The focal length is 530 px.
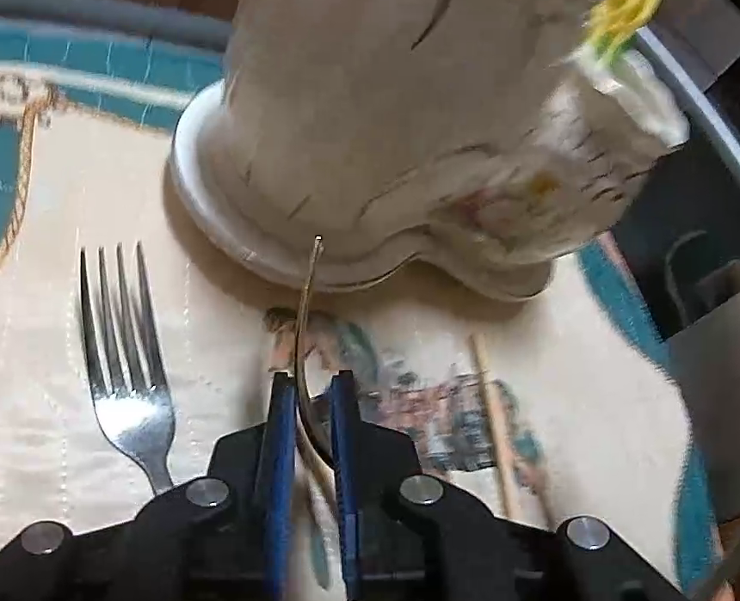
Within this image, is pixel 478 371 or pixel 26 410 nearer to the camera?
pixel 26 410

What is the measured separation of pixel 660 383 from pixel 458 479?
0.186 meters

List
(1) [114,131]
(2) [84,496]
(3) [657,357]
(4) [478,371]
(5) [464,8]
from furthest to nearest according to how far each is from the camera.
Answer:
(3) [657,357] → (4) [478,371] → (1) [114,131] → (2) [84,496] → (5) [464,8]

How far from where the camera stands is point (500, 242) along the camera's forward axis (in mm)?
199

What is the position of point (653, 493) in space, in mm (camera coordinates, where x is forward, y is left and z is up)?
(243, -154, -105)

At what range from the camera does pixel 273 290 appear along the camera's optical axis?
184 millimetres

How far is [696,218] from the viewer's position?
0.476 metres

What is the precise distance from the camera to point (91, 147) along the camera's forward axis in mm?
168

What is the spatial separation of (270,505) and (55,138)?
155 mm

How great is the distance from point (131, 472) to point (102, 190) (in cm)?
9.6

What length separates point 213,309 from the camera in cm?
16.9

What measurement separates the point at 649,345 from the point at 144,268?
29.6 cm

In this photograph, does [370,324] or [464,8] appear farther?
[370,324]

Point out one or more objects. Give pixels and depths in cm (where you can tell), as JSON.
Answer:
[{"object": "fork", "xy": [131, 370], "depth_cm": 14.3}, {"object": "thin curved metal utensil", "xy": [301, 353]}]

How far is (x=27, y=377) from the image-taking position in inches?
4.89

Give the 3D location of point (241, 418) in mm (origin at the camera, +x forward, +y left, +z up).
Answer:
(156, 39, -36)

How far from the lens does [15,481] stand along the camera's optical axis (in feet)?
0.360

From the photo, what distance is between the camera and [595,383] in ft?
0.849
